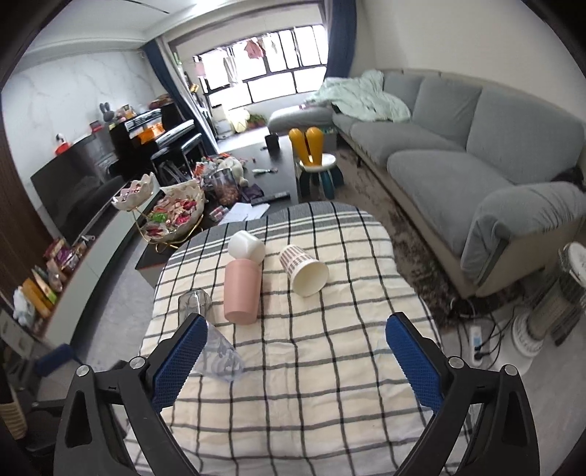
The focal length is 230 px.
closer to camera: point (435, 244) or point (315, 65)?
point (435, 244)
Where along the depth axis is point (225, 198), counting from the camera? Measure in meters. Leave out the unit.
0.90
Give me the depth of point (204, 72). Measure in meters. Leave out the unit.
2.81
